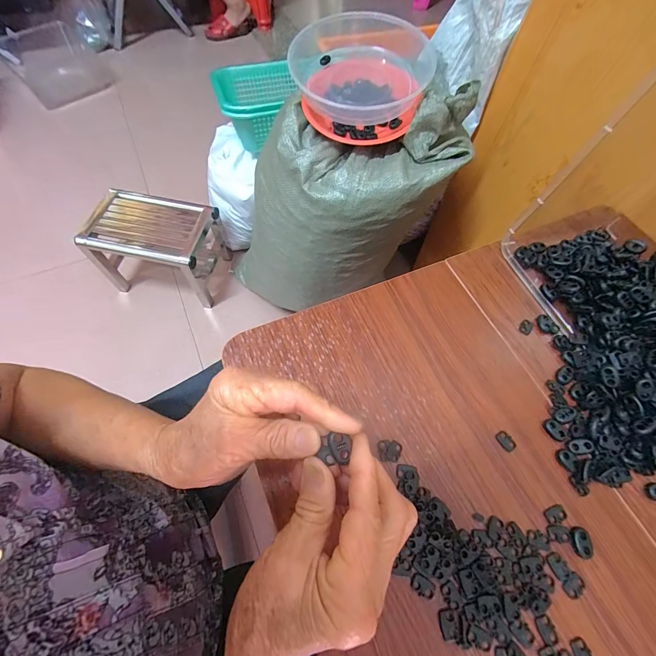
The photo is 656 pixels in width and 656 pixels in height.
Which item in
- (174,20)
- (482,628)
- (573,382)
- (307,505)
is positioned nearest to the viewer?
(307,505)

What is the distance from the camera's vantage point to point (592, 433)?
30.5 cm

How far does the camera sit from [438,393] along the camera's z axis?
333 mm

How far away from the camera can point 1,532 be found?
176 millimetres

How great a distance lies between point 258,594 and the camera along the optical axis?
0.539 ft

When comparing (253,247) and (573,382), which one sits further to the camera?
(253,247)

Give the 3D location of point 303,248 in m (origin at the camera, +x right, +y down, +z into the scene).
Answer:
(-0.046, -0.152, 0.613)

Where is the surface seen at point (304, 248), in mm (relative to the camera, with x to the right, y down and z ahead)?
(-45, -152, 614)

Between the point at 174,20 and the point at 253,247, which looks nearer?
the point at 253,247

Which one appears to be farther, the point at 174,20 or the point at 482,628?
the point at 174,20

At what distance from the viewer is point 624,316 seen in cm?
34.1

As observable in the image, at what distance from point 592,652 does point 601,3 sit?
706 millimetres

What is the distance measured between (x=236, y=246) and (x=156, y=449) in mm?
874

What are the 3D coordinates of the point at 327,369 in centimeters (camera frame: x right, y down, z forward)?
(-0.1, 4.3, 33.1)

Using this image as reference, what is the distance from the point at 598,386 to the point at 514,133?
0.490 m

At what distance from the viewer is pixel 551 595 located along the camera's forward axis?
0.255m

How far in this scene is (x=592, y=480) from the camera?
292 millimetres

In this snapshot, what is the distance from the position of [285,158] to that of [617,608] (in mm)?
642

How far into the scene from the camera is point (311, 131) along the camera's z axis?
54.5 cm

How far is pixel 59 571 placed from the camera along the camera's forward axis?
0.633 ft

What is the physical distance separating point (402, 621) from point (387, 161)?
0.564 m

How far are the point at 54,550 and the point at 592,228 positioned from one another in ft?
2.071

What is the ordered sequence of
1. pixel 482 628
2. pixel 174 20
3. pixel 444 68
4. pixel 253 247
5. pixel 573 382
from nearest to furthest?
pixel 482 628 → pixel 573 382 → pixel 444 68 → pixel 253 247 → pixel 174 20
